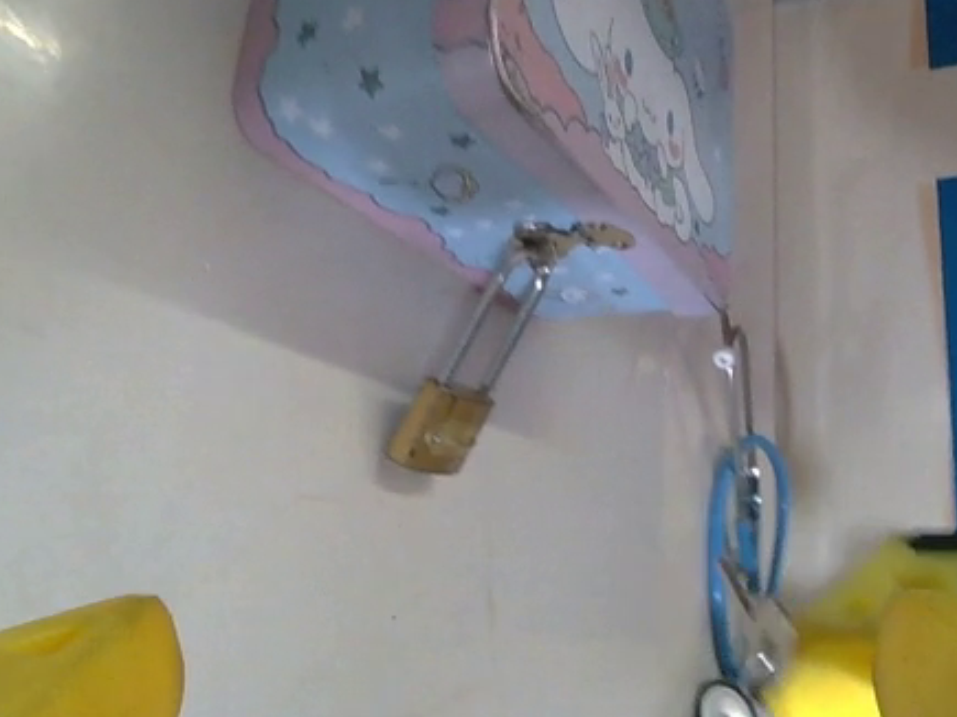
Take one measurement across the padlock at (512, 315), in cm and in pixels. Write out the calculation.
True size ≈ 8.4 cm
Edge pixels: (399, 463), (583, 224)
Size in the image = √((583 − 399)² + (463 − 224)²) = 302 px
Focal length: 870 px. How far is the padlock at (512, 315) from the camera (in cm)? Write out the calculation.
Depth = focal length × true size / size in the image = 870 × 8.4 / 302 = 24.2 cm
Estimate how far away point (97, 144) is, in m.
0.176
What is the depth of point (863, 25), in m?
0.840
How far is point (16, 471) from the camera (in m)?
0.157
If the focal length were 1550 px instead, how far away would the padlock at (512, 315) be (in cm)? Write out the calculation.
Depth = focal length × true size / size in the image = 1550 × 8.4 / 302 = 43.1 cm
